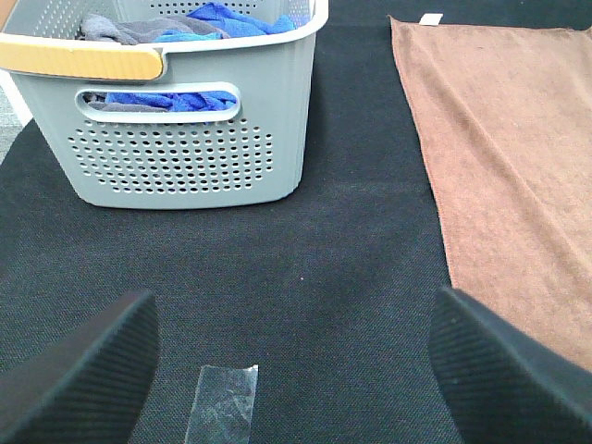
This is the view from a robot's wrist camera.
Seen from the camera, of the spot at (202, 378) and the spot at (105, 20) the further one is the spot at (105, 20).
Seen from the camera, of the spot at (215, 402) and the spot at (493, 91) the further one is the spot at (493, 91).
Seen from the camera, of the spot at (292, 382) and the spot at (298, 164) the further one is the spot at (298, 164).
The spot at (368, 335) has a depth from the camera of 36.0 centimetres.
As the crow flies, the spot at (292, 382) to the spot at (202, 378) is 6.6 centimetres.
